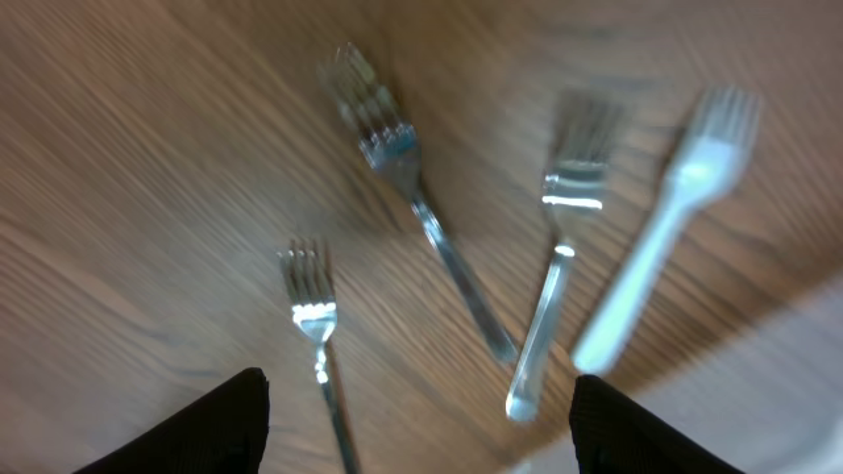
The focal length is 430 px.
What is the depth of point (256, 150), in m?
0.213
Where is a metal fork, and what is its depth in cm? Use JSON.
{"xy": [364, 99], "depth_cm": 20.1}
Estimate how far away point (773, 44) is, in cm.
18.4
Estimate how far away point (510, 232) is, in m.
0.221
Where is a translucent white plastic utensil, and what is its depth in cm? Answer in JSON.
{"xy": [713, 153], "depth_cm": 19.1}
